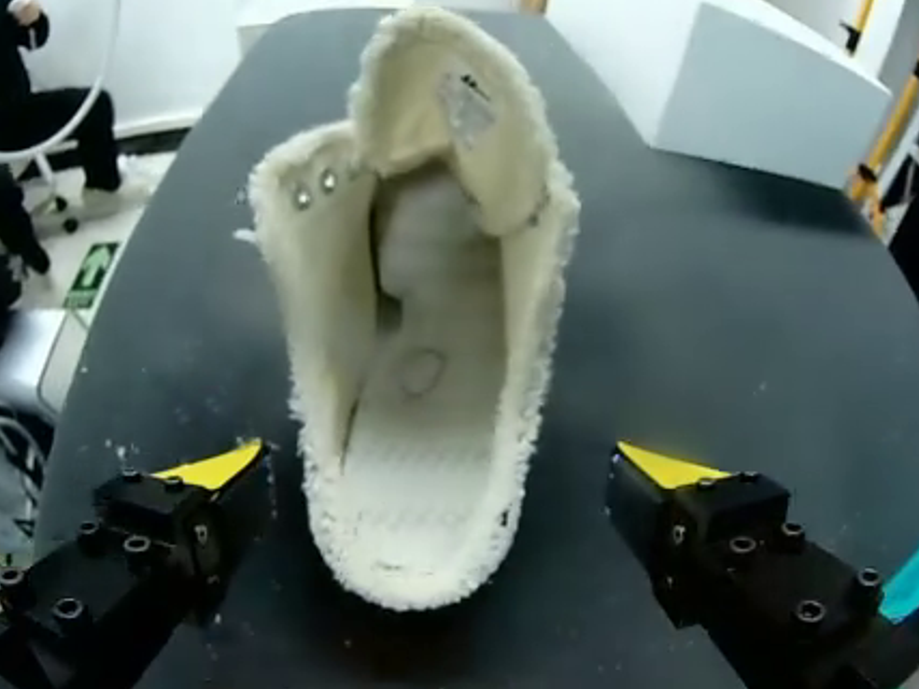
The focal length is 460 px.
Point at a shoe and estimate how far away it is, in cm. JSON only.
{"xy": [407, 519], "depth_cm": 14.9}
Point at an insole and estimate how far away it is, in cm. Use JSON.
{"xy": [416, 466], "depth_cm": 16.2}
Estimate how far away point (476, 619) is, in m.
0.136
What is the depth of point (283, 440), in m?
0.176
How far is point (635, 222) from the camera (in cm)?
28.0
